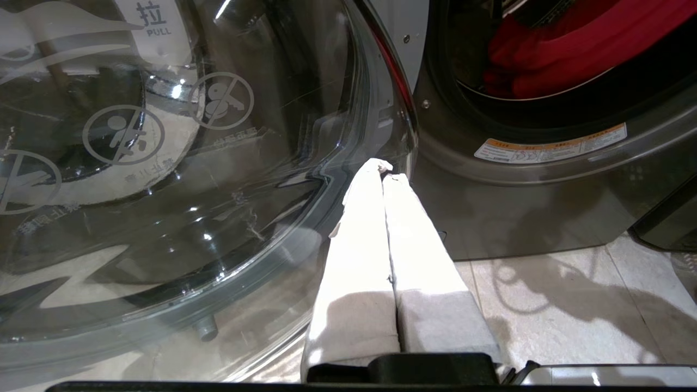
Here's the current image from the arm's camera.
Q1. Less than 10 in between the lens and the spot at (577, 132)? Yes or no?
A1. no

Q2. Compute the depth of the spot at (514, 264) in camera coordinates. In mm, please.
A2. 799

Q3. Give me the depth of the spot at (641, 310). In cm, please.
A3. 73.6

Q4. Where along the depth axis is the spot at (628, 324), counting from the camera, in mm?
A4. 720

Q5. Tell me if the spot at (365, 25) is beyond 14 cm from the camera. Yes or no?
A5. yes

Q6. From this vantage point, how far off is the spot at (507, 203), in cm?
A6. 62.4

